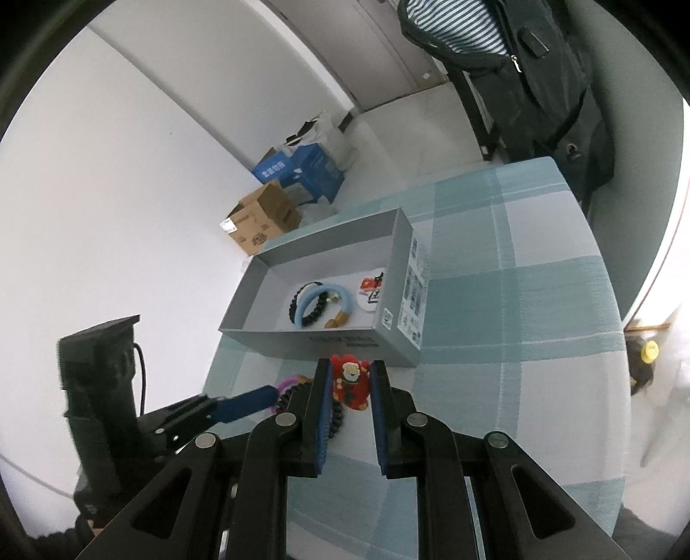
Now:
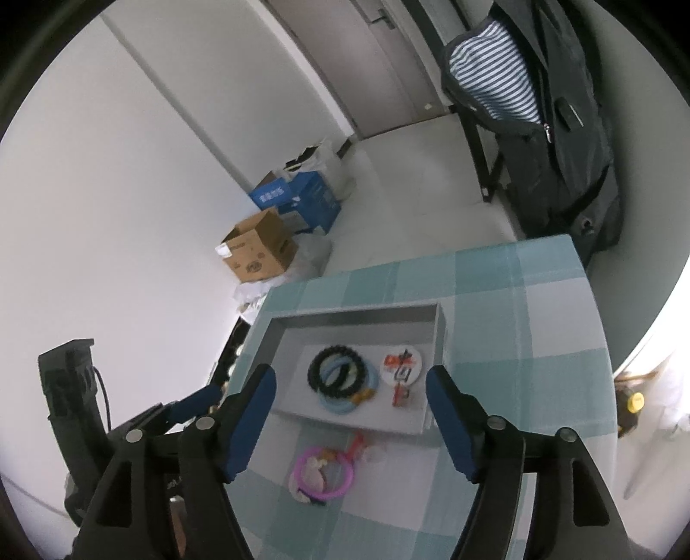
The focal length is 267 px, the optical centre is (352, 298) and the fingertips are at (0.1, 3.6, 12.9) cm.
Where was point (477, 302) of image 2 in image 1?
[456, 222]
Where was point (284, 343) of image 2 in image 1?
[267, 281]
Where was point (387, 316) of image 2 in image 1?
[358, 233]
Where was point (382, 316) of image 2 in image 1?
[353, 233]
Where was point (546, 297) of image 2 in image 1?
[528, 211]
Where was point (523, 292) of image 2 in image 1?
[503, 208]
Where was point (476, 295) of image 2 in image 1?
[455, 216]
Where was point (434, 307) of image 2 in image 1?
[395, 211]
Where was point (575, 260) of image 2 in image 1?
[559, 178]
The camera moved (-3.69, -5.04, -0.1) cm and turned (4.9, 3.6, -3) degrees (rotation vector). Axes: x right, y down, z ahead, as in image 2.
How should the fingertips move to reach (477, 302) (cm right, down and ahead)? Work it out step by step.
In image 1: (456, 222)
Lens distortion: too large to triangulate
Estimated depth ≈ 23.9 cm
Right of the camera ≈ 12.1 cm
Down from the camera ≈ 0.4 cm
From the fingertips = (right, down, depth) - fingertips = (12.1, 0.4, 23.9) - (0.1, 3.6, 12.9) = (12.0, -3.2, 11.0) cm
Between the fingers? no
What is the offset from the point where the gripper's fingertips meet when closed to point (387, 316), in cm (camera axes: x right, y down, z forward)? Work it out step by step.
In image 1: (358, 233)
Lens distortion: small
Corrected for the turn = (358, 233) rotated by (-4.9, -3.6, 3) degrees = (344, 257)
Disparity in y = 257 - 316 = -59 px
Pixels from centre = 257 - 298 = -41 px
Depth = (focal length × move down - pixels from centre × move ahead) / disparity = (267 × (-5.04) - (-41) × (-0.1)) / (-59) = (-1345.68 - 4.1) / (-59) = -1349.78 / (-59) = 22.9 cm
Right of the camera = (x - centre x) × depth / focal length = (387 - 352) × 22.9 / 267 = 3.0 cm
Down from the camera = (y - centre y) × depth / focal length = (316 - 298) × 22.9 / 267 = 1.5 cm
From the fingertips = (right, down, depth) - fingertips = (3.0, 1.5, 22.9) - (0.1, 3.6, 12.9) = (2.9, -2.1, 10.0) cm
Between the fingers? no
